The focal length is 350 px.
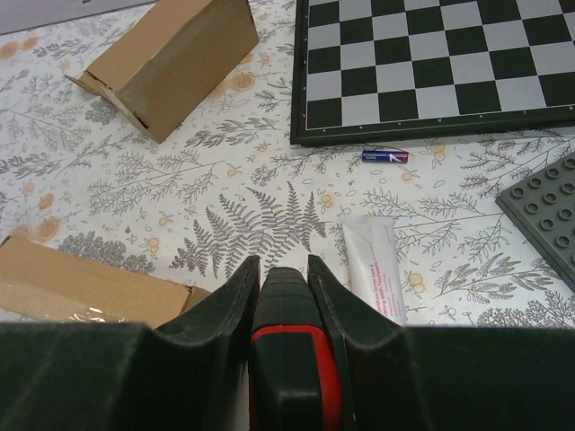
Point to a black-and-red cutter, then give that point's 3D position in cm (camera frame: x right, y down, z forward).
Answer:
(287,359), at (0.0, 2.7, 6.8)

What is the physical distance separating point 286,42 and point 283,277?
1.275ft

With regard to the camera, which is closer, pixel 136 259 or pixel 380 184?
pixel 380 184

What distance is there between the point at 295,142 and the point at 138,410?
1.072 feet

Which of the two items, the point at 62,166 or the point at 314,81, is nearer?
the point at 314,81

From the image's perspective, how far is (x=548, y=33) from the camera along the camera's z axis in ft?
1.09

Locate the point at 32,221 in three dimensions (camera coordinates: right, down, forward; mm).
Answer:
(-299, 2, 409)

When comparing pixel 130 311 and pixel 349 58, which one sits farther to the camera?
pixel 349 58

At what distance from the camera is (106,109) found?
1.492 feet

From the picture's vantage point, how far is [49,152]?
0.45 m

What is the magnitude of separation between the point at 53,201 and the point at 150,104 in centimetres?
17.4

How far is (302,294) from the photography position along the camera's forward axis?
101 millimetres

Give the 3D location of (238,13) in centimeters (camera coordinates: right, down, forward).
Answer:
(-5.4, -22.6, 38.3)

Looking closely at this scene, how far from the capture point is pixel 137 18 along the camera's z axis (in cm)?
51.5

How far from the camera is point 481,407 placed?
0.096 feet

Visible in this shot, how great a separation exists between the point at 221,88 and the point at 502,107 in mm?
300

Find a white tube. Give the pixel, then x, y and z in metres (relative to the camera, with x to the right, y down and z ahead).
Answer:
(377, 269), at (0.072, 0.040, 0.284)

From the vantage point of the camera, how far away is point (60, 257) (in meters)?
0.27

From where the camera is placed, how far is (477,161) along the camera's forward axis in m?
0.32
